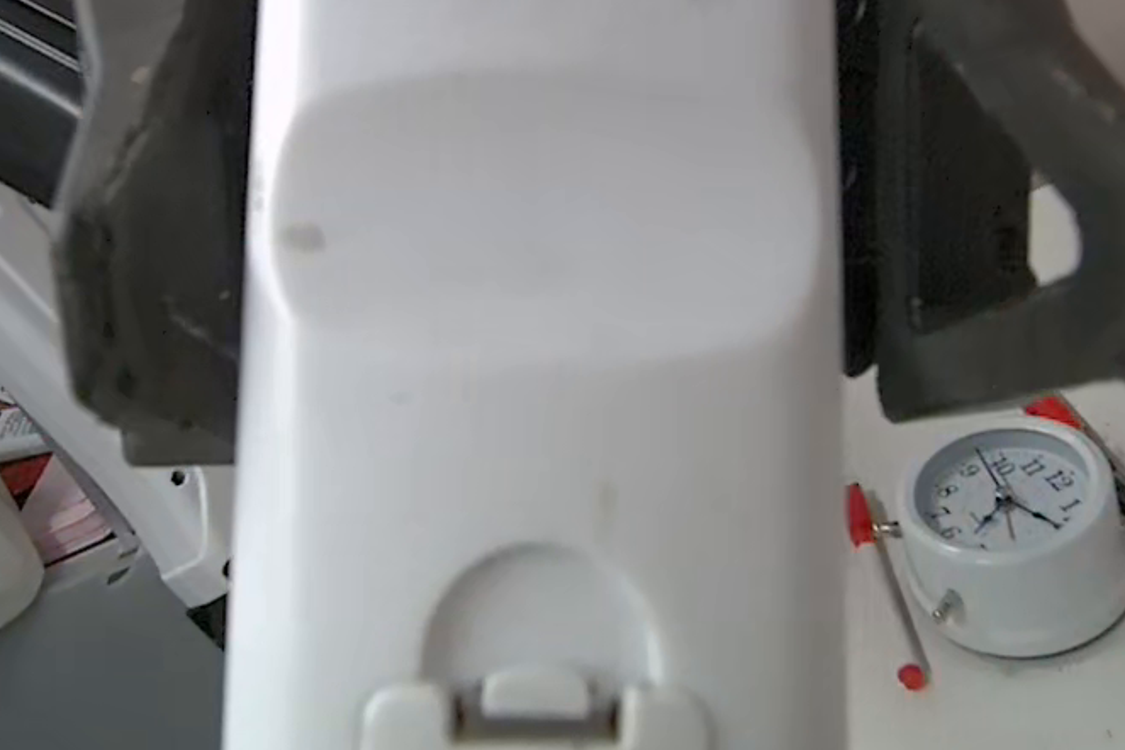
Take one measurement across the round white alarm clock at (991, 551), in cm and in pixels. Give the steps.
Physical size: about 8.2 cm
Edges: (906, 583), (1120, 505)
Size in pixels = sqrt((1120 - 906)^2 + (583 - 505)^2) = 228 px
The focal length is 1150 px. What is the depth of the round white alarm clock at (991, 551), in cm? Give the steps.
Distance from the camera = focal length * physical size / size in pixels = 1150 * 8.2 / 228 = 41.4 cm
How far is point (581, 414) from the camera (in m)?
0.085
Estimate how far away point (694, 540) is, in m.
0.084
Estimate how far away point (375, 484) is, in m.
0.084
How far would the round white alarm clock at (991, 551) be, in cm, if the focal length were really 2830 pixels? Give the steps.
Distance from the camera = focal length * physical size / size in pixels = 2830 * 8.2 / 228 = 101.8 cm
